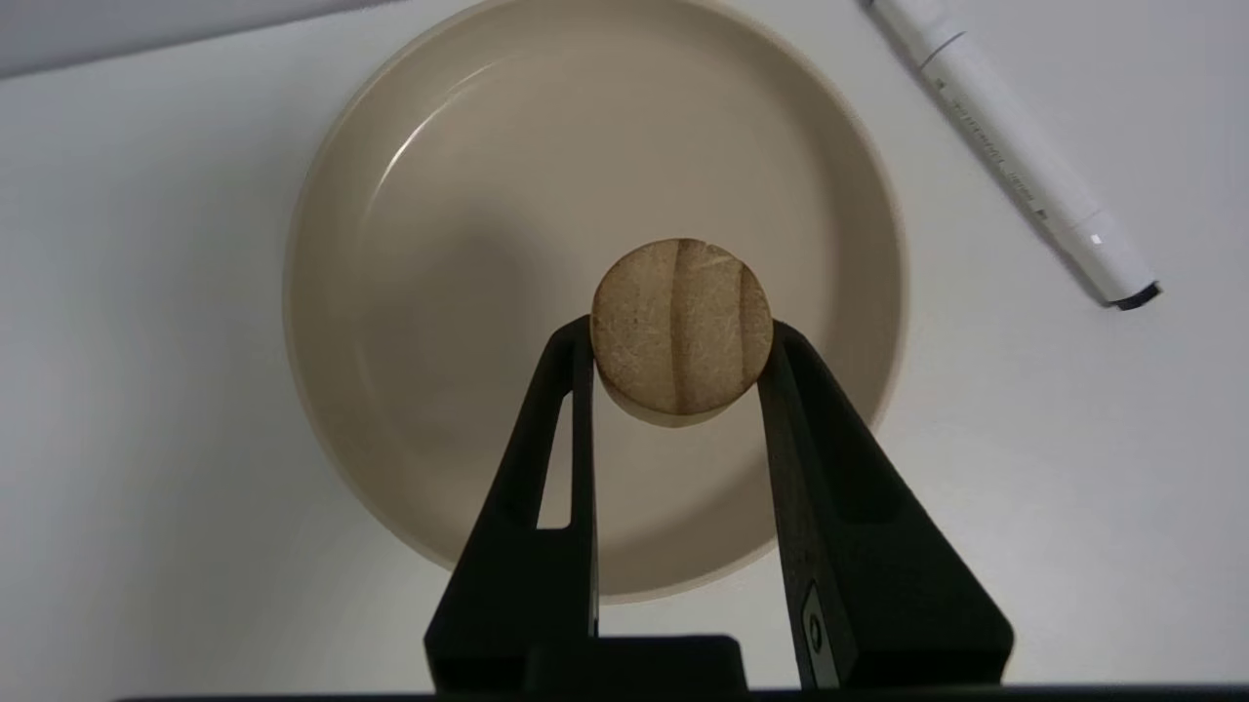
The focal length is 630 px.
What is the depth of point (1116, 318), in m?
0.23
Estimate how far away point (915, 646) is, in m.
0.06
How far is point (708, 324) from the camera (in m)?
0.11
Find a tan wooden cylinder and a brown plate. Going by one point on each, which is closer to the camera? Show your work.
Tan wooden cylinder: pixel (682, 327), depth ≈ 10.7 cm
Brown plate: pixel (419, 196), depth ≈ 24.5 cm
Depths: 10.7 < 24.5
Answer: tan wooden cylinder
